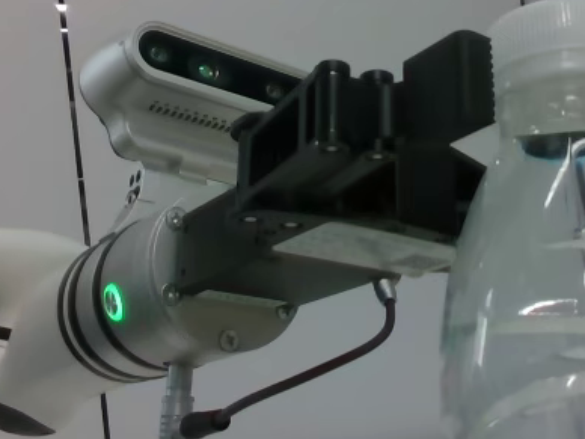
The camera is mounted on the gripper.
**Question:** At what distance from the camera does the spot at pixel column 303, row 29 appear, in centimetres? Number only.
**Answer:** 78.1

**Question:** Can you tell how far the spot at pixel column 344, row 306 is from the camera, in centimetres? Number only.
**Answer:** 80.4

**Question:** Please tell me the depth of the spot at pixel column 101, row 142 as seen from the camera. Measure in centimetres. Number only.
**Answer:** 73.7

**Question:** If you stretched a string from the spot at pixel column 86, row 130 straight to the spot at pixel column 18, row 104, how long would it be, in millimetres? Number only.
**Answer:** 52

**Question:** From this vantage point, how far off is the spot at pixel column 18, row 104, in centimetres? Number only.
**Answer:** 72.1

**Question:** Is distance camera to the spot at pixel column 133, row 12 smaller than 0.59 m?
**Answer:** no

